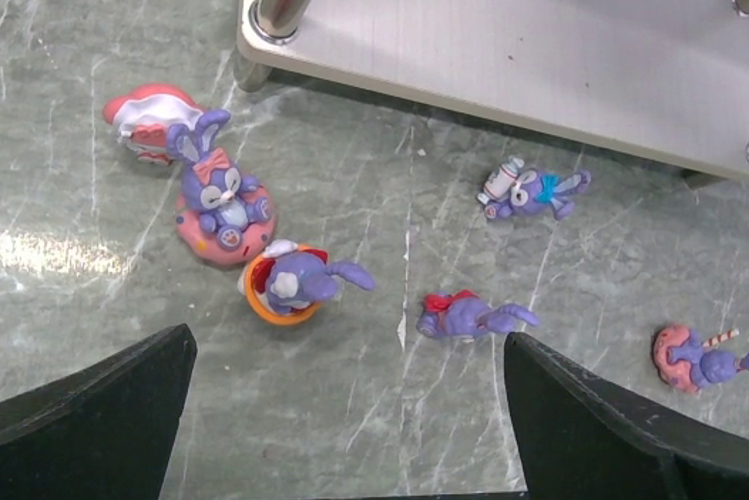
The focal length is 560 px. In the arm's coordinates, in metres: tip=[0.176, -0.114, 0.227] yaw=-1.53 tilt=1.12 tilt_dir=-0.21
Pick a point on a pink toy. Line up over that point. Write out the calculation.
Pink toy: at (140, 116)
Going straight down, the gripper lands at: (198, 359)
Error right in the picture ≈ -0.049 m
Error up in the picture ≈ 0.126 m
Picture right, in the arm's axes = (cos(yaw), sin(yaw)) = (cos(-1.53), sin(-1.53)) = (0.041, -0.999)
Picture up, in the arm's axes = (-sin(yaw), cos(yaw)) = (0.999, 0.041)
Move = error right × picture right + error up × picture up = -0.049 × (0.041, -0.999) + 0.126 × (0.999, 0.041) = (0.124, 0.054) m
Goal = tip + move = (0.176, -0.114) + (0.124, 0.054) = (0.300, -0.060) m
Length of the move = √(0.124² + 0.054²) = 0.135 m
Lined up before moving (within 0.02 m)? 0.135 ≥ 0.02, so no
